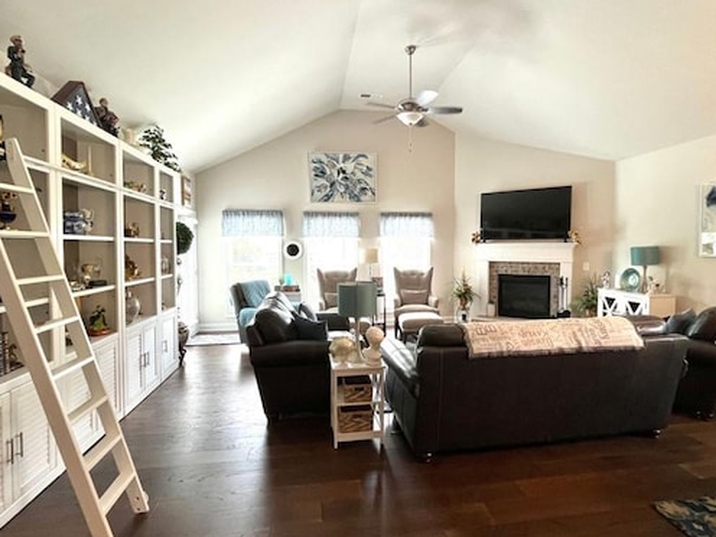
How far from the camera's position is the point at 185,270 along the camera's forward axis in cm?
653

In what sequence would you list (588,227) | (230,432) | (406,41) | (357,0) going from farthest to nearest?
1. (588,227)
2. (406,41)
3. (357,0)
4. (230,432)

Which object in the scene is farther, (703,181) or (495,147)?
(495,147)

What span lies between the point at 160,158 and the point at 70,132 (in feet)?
4.52

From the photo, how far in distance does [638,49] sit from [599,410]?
3.30 m

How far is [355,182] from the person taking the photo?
7.21 meters

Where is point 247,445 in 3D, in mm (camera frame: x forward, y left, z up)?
(2882, 782, -1261)

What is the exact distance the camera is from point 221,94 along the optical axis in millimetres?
4440

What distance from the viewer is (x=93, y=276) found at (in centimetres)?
326

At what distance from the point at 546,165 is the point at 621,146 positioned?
1.19 meters

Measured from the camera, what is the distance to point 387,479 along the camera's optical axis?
240 centimetres

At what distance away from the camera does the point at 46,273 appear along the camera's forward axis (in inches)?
84.8

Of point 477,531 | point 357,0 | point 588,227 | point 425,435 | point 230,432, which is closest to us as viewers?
point 477,531

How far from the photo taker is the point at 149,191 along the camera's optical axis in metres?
4.11

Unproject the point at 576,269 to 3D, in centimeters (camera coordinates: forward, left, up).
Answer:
(641, -358, -1)

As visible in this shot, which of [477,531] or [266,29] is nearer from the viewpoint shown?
[477,531]

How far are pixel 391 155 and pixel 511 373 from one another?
217 inches

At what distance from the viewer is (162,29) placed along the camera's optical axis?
9.86 feet

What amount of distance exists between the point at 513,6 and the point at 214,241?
555 centimetres

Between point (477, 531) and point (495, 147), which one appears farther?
point (495, 147)

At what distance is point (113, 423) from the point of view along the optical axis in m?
2.17

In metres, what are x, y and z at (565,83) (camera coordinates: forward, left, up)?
(4.60, -2.44, 2.18)

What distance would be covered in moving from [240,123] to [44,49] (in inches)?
115
